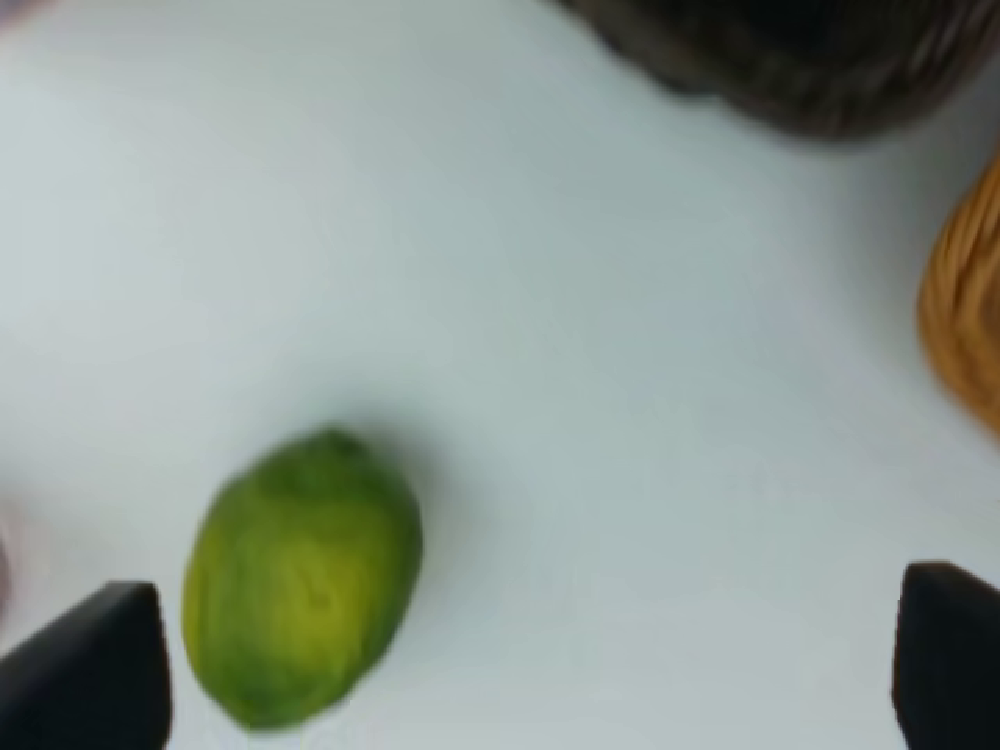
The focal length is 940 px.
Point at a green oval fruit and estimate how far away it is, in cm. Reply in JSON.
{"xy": [305, 577], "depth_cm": 23.0}
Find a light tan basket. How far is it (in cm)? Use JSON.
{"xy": [967, 313], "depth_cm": 23.4}
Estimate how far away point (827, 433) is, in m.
0.31
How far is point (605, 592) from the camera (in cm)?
30.2
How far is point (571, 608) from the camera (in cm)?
30.1
